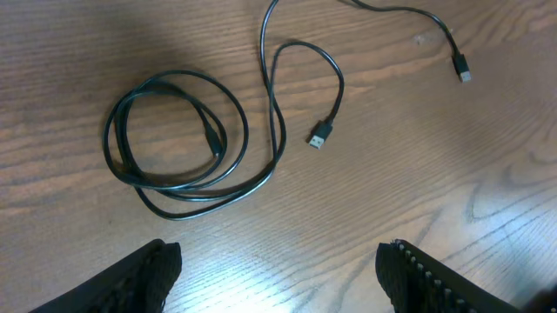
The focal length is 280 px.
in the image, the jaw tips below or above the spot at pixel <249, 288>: above
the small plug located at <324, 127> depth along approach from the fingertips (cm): 23.0
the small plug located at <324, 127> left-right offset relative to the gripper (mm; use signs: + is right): 49
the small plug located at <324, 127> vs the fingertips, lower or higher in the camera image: higher
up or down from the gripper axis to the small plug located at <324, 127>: down
